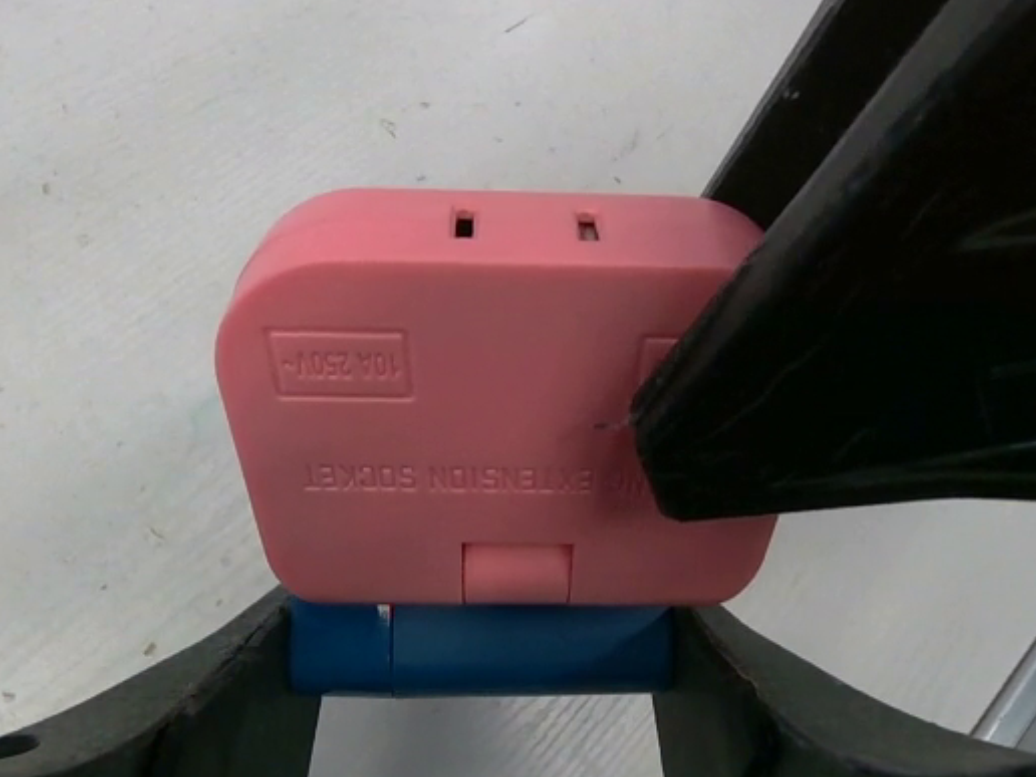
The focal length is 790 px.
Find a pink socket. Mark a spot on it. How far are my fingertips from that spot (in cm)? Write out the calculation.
Where the fingertips would meet: at (493, 577), depth ≈ 14.8 cm
Pink socket: at (436, 352), depth ≈ 8.0 cm
Ahead = object depth − fingertip depth = 8.0 − 14.8 = -6.8 cm
Right of the fingertips ≈ -0.2 cm
Down from the fingertips ≈ -3.4 cm
Distance = √(ahead² + right² + down²) = √((-6.8)² + (-0.2)² + (-3.4)²) = 7.6 cm
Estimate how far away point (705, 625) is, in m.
0.112
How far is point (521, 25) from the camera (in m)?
0.271
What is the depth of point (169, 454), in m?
0.211
